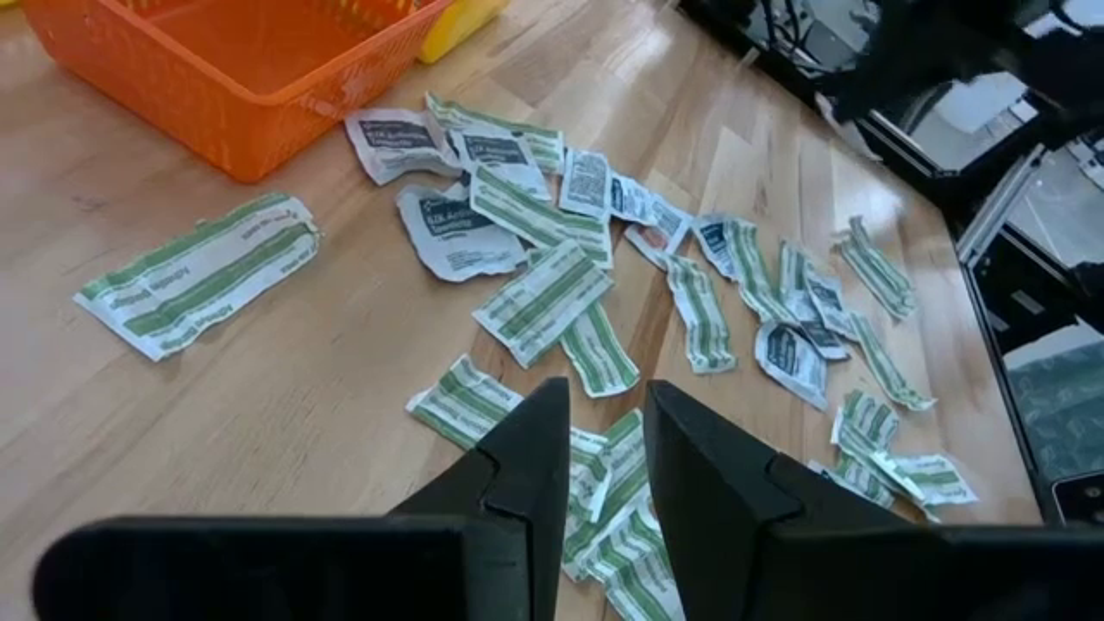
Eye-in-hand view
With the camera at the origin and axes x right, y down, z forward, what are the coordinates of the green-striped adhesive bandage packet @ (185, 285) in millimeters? -133, -11, 199
